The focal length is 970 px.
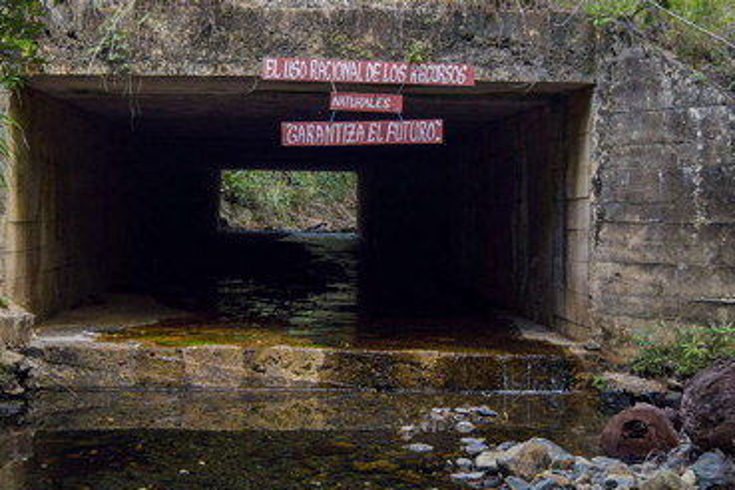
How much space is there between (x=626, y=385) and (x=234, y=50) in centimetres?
420

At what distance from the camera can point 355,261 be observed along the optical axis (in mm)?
17864

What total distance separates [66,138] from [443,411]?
4.89 m

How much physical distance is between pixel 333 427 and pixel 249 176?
21438 mm

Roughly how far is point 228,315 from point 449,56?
3.66 metres

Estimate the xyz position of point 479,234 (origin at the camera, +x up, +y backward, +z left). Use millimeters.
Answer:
(147, -13023, -1450)

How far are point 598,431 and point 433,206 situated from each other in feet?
30.3

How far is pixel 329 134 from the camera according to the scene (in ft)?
27.6

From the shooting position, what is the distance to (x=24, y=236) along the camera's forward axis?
8.43 metres

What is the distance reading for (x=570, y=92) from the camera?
901cm

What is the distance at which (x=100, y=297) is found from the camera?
11.0m

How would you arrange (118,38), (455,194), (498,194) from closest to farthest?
(118,38) < (498,194) < (455,194)

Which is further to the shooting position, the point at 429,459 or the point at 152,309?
the point at 152,309

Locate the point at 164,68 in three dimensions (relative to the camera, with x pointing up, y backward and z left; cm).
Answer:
(149, -811, 172)

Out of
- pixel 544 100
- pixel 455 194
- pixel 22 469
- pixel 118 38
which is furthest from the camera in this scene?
pixel 455 194

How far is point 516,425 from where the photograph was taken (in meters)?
7.08

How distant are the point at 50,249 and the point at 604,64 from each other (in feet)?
17.7

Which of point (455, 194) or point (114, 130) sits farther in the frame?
point (455, 194)

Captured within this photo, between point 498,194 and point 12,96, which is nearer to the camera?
point 12,96

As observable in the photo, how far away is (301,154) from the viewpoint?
52.6 ft

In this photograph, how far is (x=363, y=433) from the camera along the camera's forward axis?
22.3 ft

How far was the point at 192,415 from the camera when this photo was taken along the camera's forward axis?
7156 millimetres

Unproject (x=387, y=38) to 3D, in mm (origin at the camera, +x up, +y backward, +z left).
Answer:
(1755, -8317, -160)
